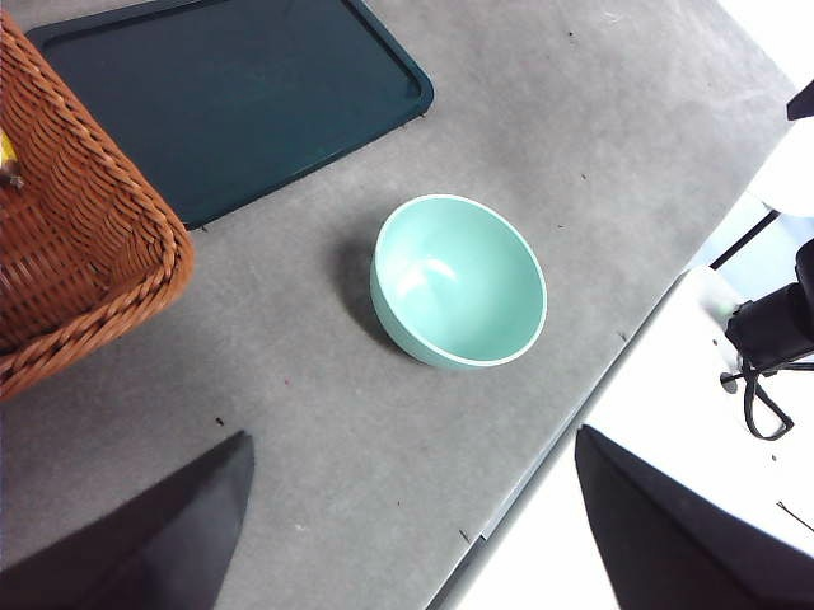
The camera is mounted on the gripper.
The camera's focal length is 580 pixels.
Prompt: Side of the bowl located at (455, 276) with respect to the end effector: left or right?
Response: Right.

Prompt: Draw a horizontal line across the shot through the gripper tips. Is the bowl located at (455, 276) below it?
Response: No.

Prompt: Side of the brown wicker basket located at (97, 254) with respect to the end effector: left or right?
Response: Left.

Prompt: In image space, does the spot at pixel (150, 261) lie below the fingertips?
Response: No.

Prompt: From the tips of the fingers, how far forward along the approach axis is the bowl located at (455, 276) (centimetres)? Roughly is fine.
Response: 30 cm.

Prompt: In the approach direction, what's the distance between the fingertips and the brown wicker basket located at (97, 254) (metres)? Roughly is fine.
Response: 0.20 m.

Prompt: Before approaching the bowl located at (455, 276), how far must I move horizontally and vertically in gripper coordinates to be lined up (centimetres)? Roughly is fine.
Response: Right by 3 cm, down by 6 cm.

